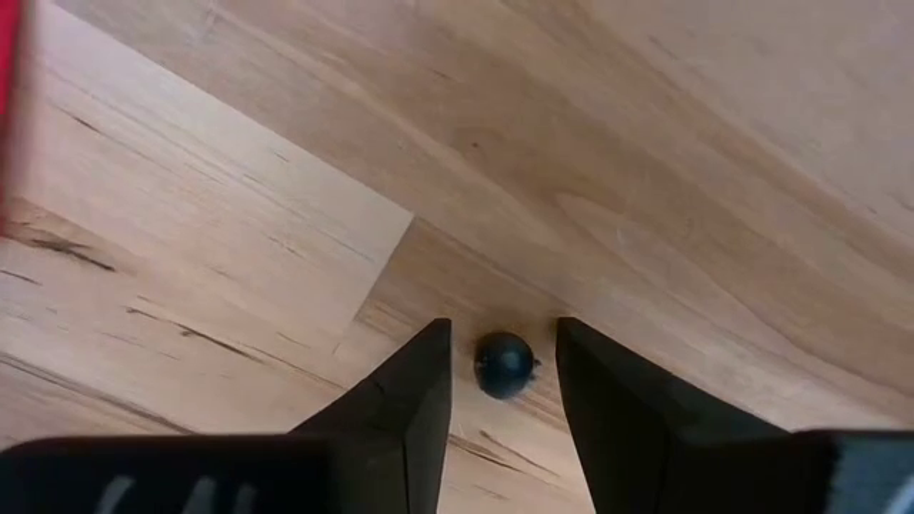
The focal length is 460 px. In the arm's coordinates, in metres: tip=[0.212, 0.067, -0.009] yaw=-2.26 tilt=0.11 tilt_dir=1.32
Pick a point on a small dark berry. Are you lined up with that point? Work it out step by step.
Small dark berry: at (503, 364)
Where the gripper would land: (510, 331)
Offset right in the image ≈ -0.001 m
Offset up in the image ≈ -0.007 m
Image right, in the arm's axes = (cos(yaw), sin(yaw)) = (cos(-2.26), sin(-2.26)) = (-0.636, -0.772)
Image up, in the arm's axes = (-sin(yaw), cos(yaw)) = (0.772, -0.636)
Move = offset right × image right + offset up × image up = -0.001 × (-0.636, -0.772) + (-0.007) × (0.772, -0.636) = (-0.005, 0.005) m
Goal = tip + move = (0.212, 0.067) + (-0.005, 0.005) = (0.207, 0.072) m
Length of the move = √((-0.005)² + 0.005²) = 0.007 m
Lined up (within 0.02 m)? 0.007 < 0.02, so yes
